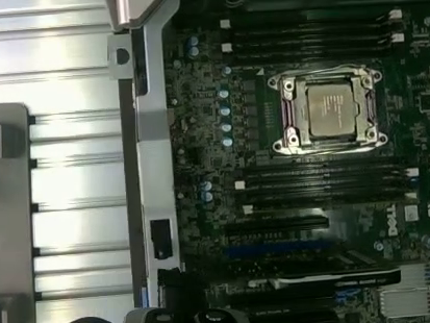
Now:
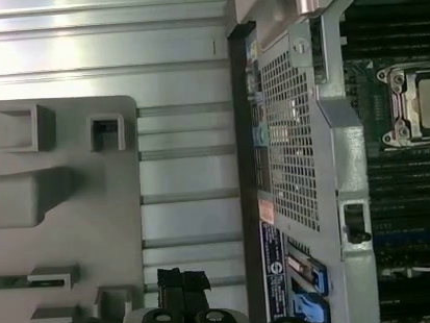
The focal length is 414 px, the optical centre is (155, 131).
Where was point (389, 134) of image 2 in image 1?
[280, 142]
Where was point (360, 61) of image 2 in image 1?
[251, 68]
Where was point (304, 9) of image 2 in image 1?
[122, 20]
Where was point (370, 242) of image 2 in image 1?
[175, 258]
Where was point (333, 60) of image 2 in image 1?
[154, 72]
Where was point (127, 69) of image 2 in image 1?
[20, 76]
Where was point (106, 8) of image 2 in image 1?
[4, 15]
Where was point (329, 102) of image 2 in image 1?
[146, 114]
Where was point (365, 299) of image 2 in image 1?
hidden
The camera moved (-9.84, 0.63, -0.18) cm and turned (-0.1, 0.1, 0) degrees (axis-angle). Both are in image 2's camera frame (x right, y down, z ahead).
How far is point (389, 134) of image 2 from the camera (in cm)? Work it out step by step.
In image 1: (280, 142)
Lens distortion: small
With the camera's turn undone = (280, 142) rotated by (0.1, -0.1, 0) degrees = (279, 141)
Parallax in x = 279 - 389 = -110 px
Pixels from centre = 279 - 155 = 124 px
Depth = (focal length * move right - pixels from centre * move ahead) / parallax = (414 * (-9.84) - 124 * (-0.18)) / (-110) = (-4073.76 - (-22.32)) / (-110) = -4051.44 / (-110) = 36.8 cm
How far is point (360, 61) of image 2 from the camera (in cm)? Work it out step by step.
In image 1: (251, 68)
Lens distortion: small
With the camera's turn undone = (251, 68) rotated by (0.1, -0.1, 0) degrees = (250, 67)
Parallax in x = 250 - 360 = -110 px
Pixels from centre = 250 - 155 = 95 px
Depth = (focal length * move right - pixels from centre * move ahead) / parallax = (414 * (-9.84) - 95 * (-0.18)) / (-110) = (-4073.76 - (-17.1)) / (-110) = -4056.66 / (-110) = 36.9 cm
